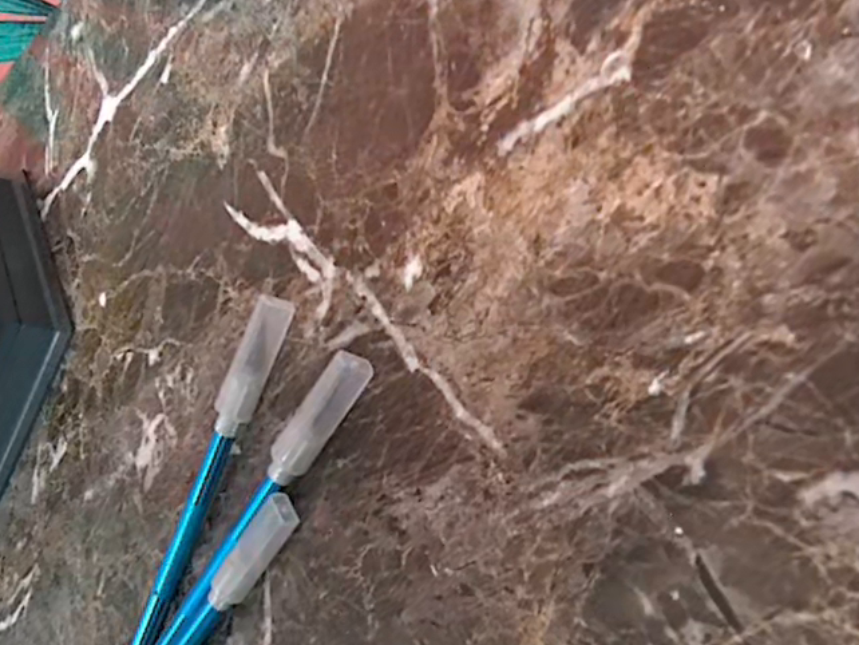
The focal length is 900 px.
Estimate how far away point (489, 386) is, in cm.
23.0
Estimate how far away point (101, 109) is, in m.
0.422
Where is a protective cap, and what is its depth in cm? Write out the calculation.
Pixel: (307, 434)
Opposite edges: (272, 481), (358, 358)
Apparent size = √((358 - 272)² + (481 - 358)²) = 150 px
Physical size ≈ 4.7 cm
Distance = focal length × physical size / apparent size = 900 × 4.7 / 150 = 28.2 cm
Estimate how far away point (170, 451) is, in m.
0.344
